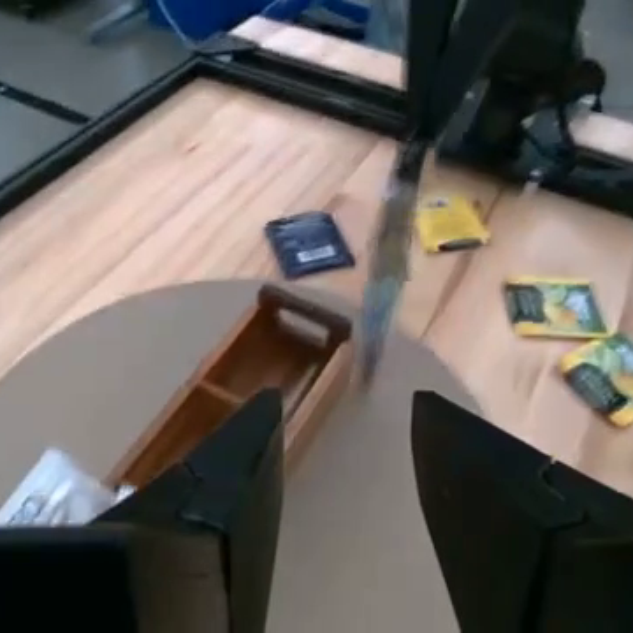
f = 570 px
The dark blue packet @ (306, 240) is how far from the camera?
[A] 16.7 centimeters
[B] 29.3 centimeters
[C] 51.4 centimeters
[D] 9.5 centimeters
[C] 51.4 centimeters
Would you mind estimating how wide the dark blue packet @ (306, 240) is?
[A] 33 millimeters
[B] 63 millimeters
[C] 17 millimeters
[B] 63 millimeters
